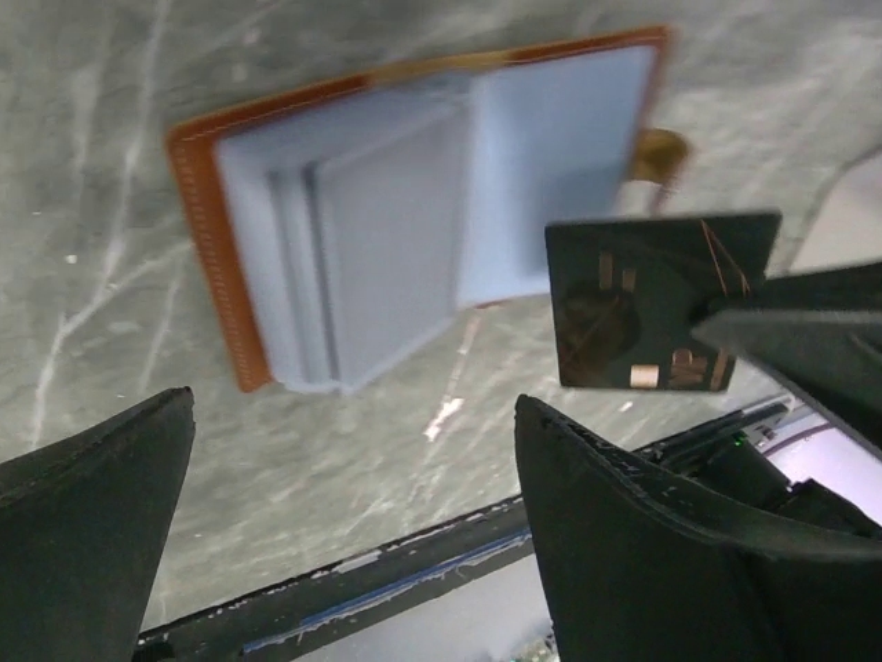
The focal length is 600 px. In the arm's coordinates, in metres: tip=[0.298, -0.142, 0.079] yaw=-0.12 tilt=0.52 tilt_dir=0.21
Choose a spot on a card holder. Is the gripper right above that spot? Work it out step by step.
Card holder: pixel (375, 185)
Where the gripper would land: (287, 307)
Offset right in the image ≈ 0.027 m
Offset up in the image ≈ 0.035 m
Image right, in the arm's axes = (cos(yaw), sin(yaw)) = (cos(-0.12), sin(-0.12)) = (0.993, -0.120)
Image up, in the arm's axes = (-sin(yaw), cos(yaw)) = (0.120, 0.993)
Move = offset right × image right + offset up × image up = 0.027 × (0.993, -0.120) + 0.035 × (0.120, 0.993) = (0.031, 0.032) m
New position = tip + move = (0.298, -0.142) + (0.031, 0.032) = (0.329, -0.110) m
Length of the move = √(0.031² + 0.032²) = 0.045 m
Lined up (within 0.02 m)? 0.045 ≥ 0.02, so no
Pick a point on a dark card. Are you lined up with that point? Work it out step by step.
Dark card: pixel (638, 272)
Where the gripper would land: (287, 307)
Offset right in the image ≈ 0.089 m
Offset up in the image ≈ 0.015 m
Image right, in the arm's axes = (cos(yaw), sin(yaw)) = (cos(-0.12), sin(-0.12)) = (0.993, -0.120)
Image up, in the arm's axes = (-sin(yaw), cos(yaw)) = (0.120, 0.993)
Move = offset right × image right + offset up × image up = 0.089 × (0.993, -0.120) + 0.015 × (0.120, 0.993) = (0.090, 0.004) m
New position = tip + move = (0.298, -0.142) + (0.090, 0.004) = (0.388, -0.138) m
Length of the move = √(0.090² + 0.004²) = 0.090 m
Lined up (within 0.02 m)? 0.090 ≥ 0.02, so no
